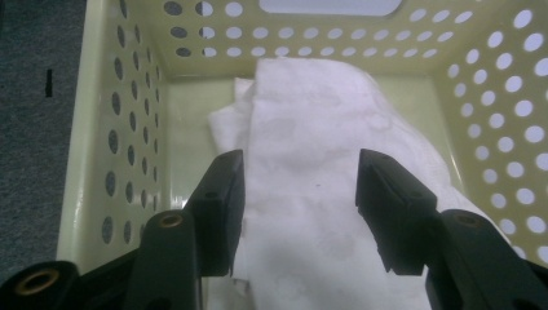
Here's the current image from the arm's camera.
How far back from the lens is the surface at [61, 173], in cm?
81.7 centimetres.
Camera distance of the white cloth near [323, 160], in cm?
16.9 centimetres.
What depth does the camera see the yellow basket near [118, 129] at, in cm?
10.4 centimetres.
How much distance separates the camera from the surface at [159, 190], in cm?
14.9 centimetres.
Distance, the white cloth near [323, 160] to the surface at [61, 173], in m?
0.923 metres.
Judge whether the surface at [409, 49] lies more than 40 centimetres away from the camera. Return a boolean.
False
